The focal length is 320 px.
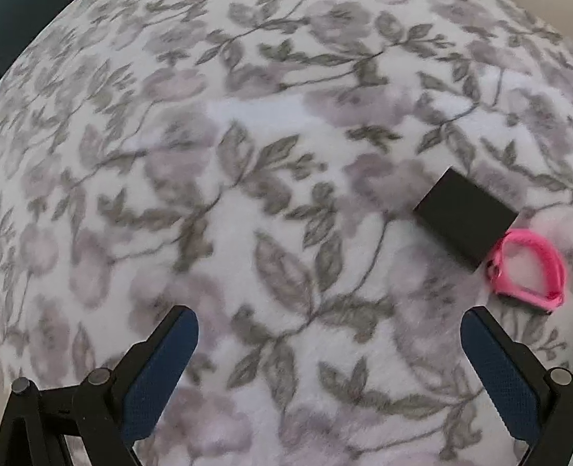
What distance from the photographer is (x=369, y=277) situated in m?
0.183

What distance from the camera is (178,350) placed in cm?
9.8

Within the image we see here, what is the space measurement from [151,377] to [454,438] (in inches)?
7.00

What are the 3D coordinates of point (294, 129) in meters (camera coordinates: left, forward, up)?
(-0.005, 0.215, 0.072)

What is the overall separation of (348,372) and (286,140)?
155 millimetres

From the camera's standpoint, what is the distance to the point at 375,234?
19.0 centimetres

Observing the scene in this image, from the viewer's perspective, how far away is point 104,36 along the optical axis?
29.8 cm

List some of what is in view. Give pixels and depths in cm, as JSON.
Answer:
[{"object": "flat black rectangular box", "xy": [465, 219], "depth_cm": 15.5}, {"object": "pink silicone wristband", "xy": [531, 271], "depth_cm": 16.7}]

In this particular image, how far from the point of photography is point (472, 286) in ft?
0.565

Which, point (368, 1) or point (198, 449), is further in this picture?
point (368, 1)

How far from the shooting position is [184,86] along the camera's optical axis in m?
0.245

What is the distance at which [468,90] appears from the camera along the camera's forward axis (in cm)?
20.9

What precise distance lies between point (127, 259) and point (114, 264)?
1.2 centimetres

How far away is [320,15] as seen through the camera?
0.252m

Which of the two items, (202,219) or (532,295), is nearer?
(532,295)

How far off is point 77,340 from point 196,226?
0.437 ft

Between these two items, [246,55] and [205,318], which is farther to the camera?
[246,55]

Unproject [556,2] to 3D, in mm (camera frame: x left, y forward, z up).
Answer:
(-319, 203, 283)
